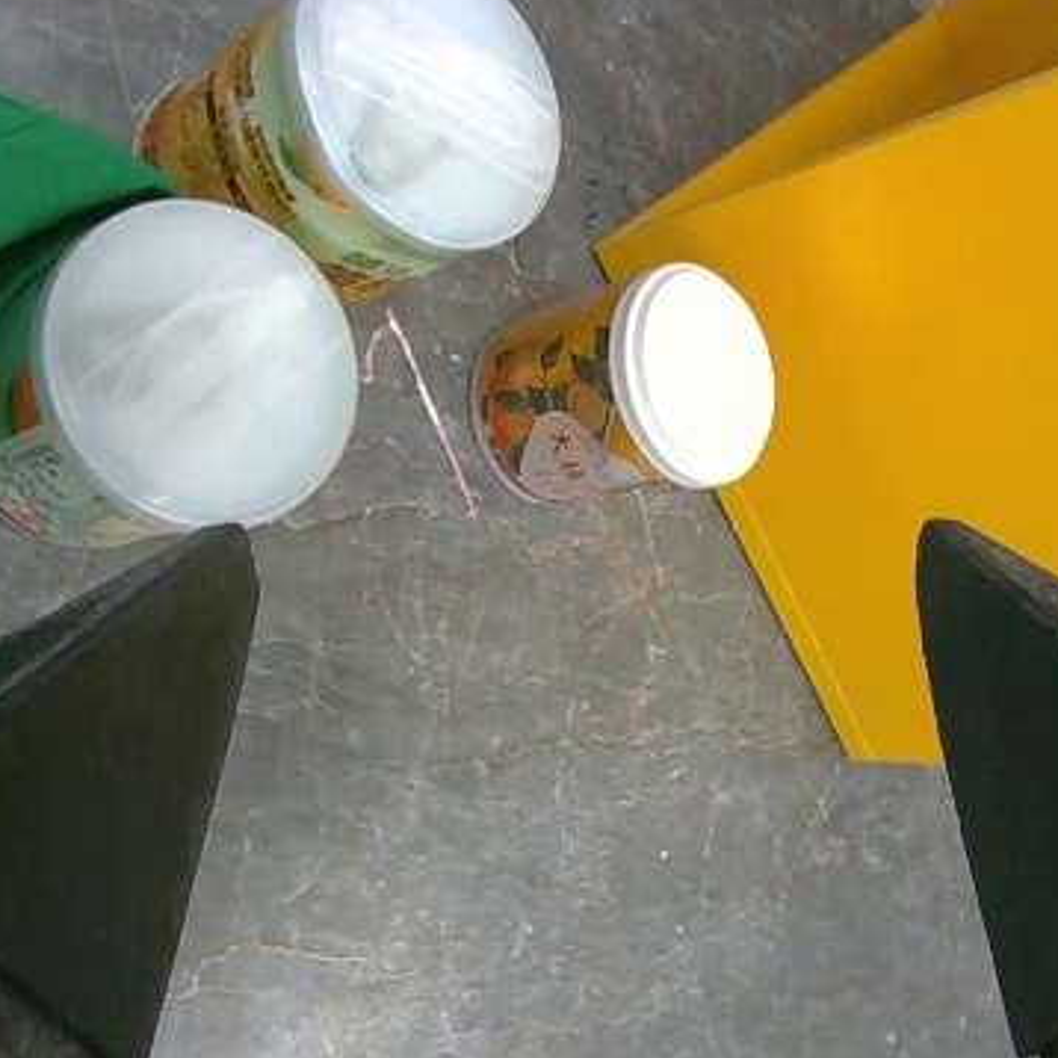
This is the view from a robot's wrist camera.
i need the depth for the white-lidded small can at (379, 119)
25.4 centimetres.
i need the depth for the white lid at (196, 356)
22.9 centimetres.
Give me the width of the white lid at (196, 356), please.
6.7 centimetres.
